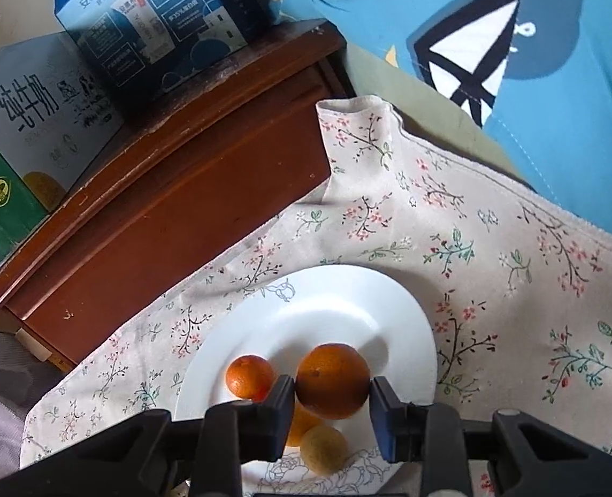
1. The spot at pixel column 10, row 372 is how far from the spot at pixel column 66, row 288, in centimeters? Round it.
31
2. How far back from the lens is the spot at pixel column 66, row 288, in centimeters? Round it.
38
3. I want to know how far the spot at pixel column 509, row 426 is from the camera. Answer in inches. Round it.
3
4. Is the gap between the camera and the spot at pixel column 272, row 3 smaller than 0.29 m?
No
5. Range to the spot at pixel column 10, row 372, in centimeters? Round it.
51
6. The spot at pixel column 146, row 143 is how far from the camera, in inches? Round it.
13
